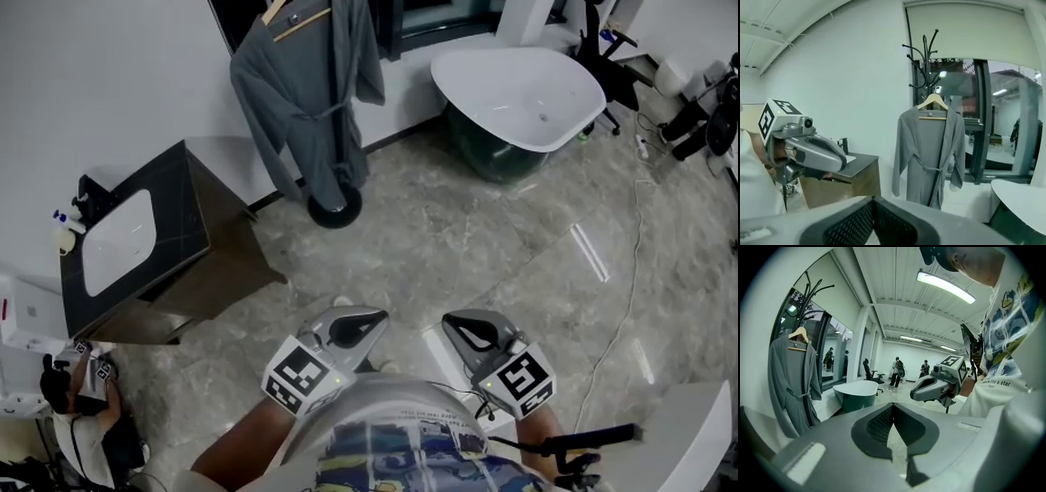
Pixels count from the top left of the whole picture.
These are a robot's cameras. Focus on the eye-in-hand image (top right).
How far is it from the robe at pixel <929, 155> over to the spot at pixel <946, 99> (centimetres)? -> 70.1
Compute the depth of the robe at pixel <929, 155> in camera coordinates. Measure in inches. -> 28.6
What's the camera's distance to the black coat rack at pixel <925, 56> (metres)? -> 0.750
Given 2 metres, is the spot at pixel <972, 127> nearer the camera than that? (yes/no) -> yes
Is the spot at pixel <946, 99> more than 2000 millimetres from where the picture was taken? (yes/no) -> no
